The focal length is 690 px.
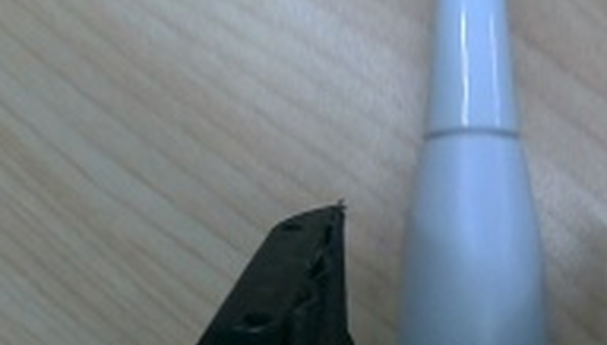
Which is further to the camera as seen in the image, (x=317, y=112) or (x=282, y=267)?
(x=317, y=112)

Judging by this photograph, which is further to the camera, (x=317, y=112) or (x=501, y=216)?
(x=317, y=112)

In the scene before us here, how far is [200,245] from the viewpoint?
12.8 centimetres

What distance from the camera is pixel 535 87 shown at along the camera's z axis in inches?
4.76

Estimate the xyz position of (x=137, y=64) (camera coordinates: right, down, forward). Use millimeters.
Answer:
(-29, -19, 135)

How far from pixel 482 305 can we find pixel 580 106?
0.053m

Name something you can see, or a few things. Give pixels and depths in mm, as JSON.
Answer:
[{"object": "white toothbrush", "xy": [475, 311], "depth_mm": 84}]

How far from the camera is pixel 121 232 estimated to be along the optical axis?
13.1cm

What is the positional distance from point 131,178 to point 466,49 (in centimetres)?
6.8

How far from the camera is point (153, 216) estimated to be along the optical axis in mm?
130

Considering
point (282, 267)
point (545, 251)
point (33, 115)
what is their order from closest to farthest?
point (282, 267), point (545, 251), point (33, 115)

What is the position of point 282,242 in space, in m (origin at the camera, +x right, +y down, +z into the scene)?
(-0.002, 0.009, 0.087)

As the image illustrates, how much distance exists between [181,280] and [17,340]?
1.20 inches

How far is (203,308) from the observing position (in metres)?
0.126

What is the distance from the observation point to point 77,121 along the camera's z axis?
0.135 meters

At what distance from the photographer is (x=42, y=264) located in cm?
13.2

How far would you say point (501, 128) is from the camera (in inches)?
3.55

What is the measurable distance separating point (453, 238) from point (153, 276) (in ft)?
0.204
